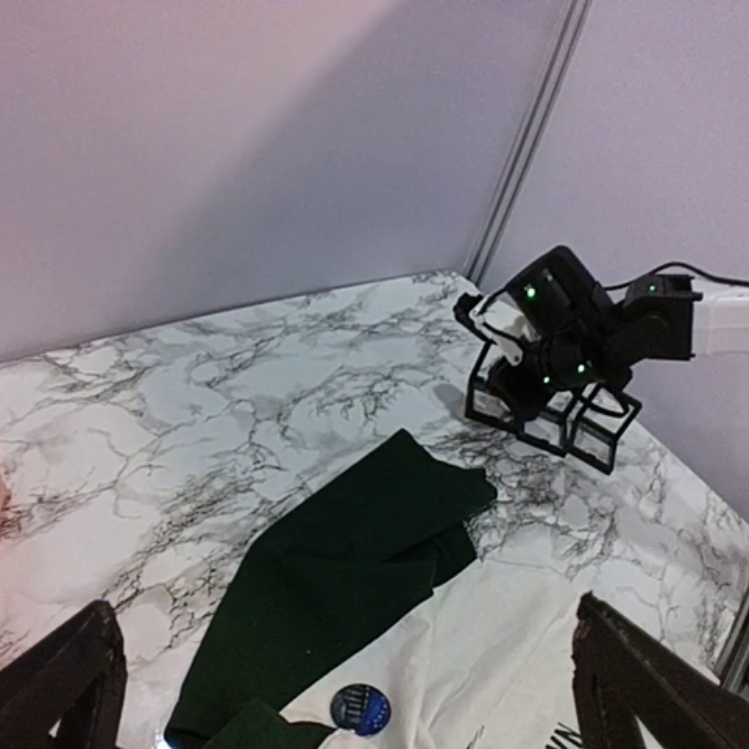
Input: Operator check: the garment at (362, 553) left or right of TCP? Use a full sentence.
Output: The lateral correction needed for the garment at (362, 553) is to the right.
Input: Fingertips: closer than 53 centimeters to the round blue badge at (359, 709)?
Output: yes
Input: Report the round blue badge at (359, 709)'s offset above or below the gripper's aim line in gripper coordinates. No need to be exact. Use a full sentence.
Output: The TCP, moving up or down in the gripper's own frame to center on the round blue badge at (359, 709), needs to go 28 centimeters down.
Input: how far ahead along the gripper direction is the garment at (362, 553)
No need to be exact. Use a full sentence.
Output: Counting only the direction the gripper points, the garment at (362, 553) is ahead of the jaw tips by 27 centimeters.
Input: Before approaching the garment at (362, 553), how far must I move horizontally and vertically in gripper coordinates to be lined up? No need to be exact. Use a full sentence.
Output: To line the gripper up with the garment at (362, 553) in its own frame, it should move 1 centimeter right and 24 centimeters down.
